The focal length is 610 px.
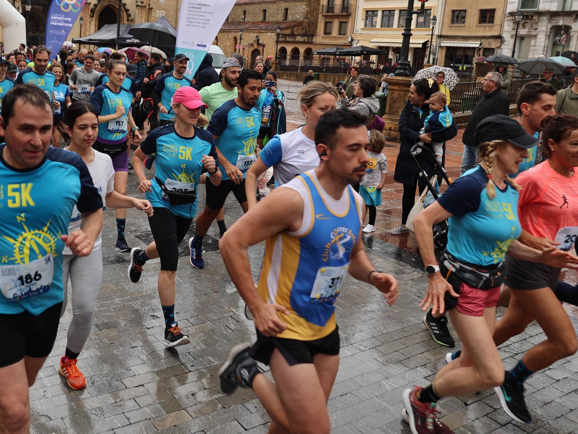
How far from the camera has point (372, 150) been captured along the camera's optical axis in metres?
8.29

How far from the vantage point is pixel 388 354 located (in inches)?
200

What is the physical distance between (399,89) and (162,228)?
42.0 ft

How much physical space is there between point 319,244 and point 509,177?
2149mm

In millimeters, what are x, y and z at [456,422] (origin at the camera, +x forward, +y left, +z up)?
(4128, -1127, -1383)

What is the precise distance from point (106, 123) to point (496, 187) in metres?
5.65

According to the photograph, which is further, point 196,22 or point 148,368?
point 196,22

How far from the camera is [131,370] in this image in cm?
446

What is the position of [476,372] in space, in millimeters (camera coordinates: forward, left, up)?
(3652, -1115, -923)

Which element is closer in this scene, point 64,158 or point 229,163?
point 64,158

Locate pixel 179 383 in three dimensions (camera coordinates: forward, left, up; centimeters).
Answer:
(432, 78, -120)

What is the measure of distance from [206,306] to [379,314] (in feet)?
5.54

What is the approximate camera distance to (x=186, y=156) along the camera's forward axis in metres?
5.22

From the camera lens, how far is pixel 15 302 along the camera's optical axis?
2.92 meters

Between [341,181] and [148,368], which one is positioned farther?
[148,368]

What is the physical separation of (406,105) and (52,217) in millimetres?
6228

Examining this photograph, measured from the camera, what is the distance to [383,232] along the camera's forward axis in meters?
8.75

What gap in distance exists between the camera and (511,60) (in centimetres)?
2503

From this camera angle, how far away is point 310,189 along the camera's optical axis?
9.65 feet

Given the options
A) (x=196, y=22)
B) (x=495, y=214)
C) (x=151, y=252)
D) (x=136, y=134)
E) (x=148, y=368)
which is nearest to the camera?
(x=495, y=214)

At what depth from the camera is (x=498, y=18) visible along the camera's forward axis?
51.3 m

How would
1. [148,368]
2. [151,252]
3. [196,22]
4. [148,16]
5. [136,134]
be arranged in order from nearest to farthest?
[148,368] → [151,252] → [136,134] → [196,22] → [148,16]

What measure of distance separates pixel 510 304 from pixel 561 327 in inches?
22.1
